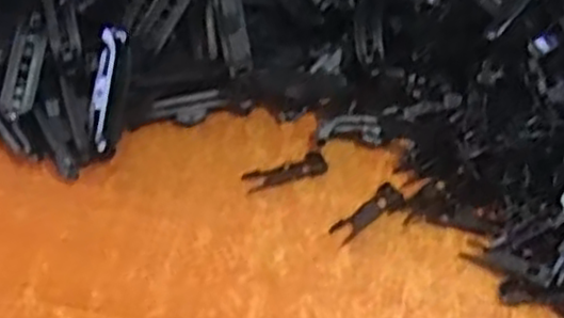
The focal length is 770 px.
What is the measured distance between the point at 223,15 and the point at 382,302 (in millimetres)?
205

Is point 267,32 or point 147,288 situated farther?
point 267,32

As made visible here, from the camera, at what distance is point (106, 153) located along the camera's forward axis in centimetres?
49.2

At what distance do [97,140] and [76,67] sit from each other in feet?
0.179

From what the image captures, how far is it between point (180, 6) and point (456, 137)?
7.66 inches

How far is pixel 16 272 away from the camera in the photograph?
1.431ft

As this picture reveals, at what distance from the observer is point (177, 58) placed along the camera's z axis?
506 millimetres

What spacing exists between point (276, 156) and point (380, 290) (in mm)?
115

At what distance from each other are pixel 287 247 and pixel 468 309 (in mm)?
112

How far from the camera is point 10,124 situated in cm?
48.1

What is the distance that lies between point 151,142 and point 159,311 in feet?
0.406

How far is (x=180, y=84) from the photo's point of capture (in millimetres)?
508

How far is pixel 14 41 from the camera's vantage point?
1.602ft

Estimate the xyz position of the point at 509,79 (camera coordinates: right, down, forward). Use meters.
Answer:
(0.144, -0.050, 0.490)

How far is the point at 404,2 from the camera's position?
52.8 cm

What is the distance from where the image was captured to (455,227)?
48.2 centimetres

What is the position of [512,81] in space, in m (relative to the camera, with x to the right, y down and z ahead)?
(0.146, -0.049, 0.491)

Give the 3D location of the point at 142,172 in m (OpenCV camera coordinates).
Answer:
(-0.089, 0.008, 0.490)

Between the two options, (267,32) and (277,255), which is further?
(267,32)

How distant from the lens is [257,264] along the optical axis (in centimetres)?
45.4
